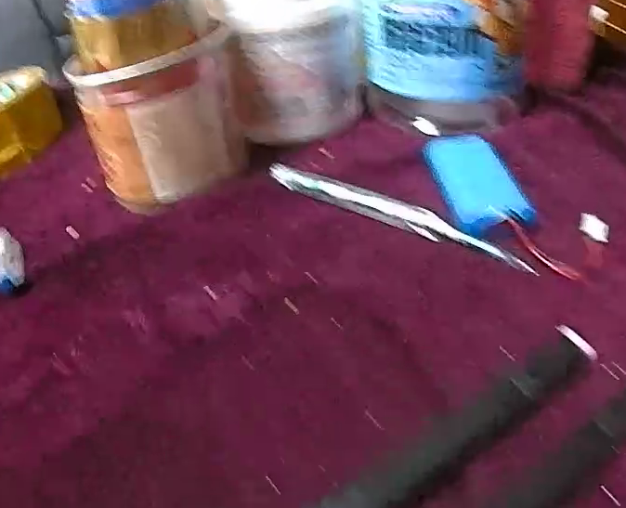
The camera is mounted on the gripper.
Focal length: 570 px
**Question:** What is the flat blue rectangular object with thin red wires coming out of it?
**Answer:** It looks like a battery pack.

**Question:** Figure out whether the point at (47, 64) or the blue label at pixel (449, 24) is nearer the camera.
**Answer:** The blue label at pixel (449, 24).

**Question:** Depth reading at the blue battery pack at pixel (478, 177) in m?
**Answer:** Approximately 0.267 m.

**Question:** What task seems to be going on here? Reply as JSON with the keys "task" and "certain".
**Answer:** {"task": "a gripper is over a cloth with small items and containers on it, perhaps to pick something up", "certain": false}

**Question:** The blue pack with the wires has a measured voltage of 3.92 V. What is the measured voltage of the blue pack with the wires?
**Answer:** 3.92 V

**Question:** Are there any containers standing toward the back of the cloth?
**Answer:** Yes, several containers stand toward the back.

